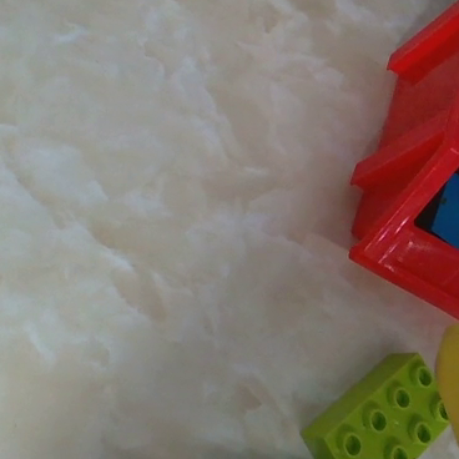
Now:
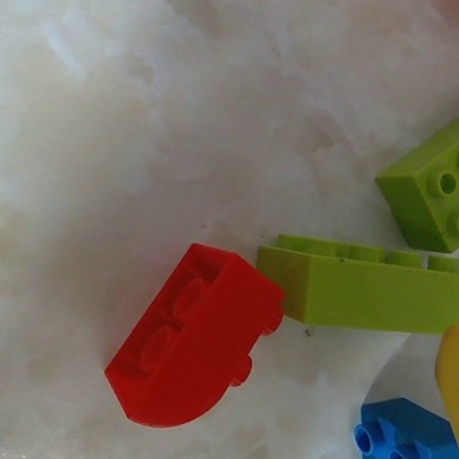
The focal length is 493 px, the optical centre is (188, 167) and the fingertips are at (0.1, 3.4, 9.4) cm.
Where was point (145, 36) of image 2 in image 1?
[103, 325]
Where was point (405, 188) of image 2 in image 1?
[321, 447]
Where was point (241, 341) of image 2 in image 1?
out of view
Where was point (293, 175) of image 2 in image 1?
[226, 436]
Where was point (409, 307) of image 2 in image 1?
out of view
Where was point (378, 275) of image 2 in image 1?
out of view
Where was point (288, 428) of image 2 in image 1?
out of view
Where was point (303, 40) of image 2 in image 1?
[232, 316]
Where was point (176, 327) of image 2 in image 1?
out of view
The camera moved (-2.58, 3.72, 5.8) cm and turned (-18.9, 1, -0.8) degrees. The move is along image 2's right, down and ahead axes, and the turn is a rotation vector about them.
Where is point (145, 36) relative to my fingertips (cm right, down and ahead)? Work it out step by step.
In image 1: (103, 325)
Lens distortion: small
With the camera's turn undone = (103, 325) rotated by (18.9, -1, 0.8) degrees = (97, 156)
Shift in y = 156 - 36 = 120 px
Pixels from centre = 156 - 167 = -11 px
Depth = (focal length * move down - pixels from centre * move ahead) / shift = (493 * 3.72 - (-11) * 5.8) / 120 = (1833.96 - (-63.8)) / 120 = 1897.76 / 120 = 15.8 cm
Right of the camera = (x - centre x) * depth / focal length = (145 - 188) * 15.8 / 493 = -1.4 cm
Down from the camera = (y - centre y) * depth / focal length = (36 - 167) * 15.8 / 493 = -4.2 cm
Offset = (right, down, depth) - fingertips = (-1.4, -4.2, 15.8) - (0.1, 3.4, 9.4) = (-1.5, -7.6, 6.4) cm
If I closed now, would that point be between the fingertips? no
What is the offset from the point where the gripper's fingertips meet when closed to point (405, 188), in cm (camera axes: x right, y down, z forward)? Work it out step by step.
In image 1: (321, 447)
Lens distortion: small
With the camera's turn undone = (321, 447) rotated by (18.9, -1, 0.8) degrees = (295, 261)
Shift in x = 295 - 405 = -110 px
Pixels from centre = 295 - 188 = 107 px
Depth = (focal length * move right - pixels from centre * move ahead) / shift = (493 * (-2.58) - 107 * 5.8) / (-110) = (-1271.94 - 620.6) / (-110) = -1892.54 / (-110) = 17.2 cm
Right of the camera = (x - centre x) * depth / focal length = (405 - 188) * 17.2 / 493 = 7.6 cm
Down from the camera = (y - centre y) * depth / focal length = (188 - 167) * 17.2 / 493 = 0.7 cm
Offset = (right, down, depth) - fingertips = (7.6, 0.7, 17.2) - (0.1, 3.4, 9.4) = (7.5, -2.7, 7.8) cm
If I closed now, would that point be between the fingertips? no
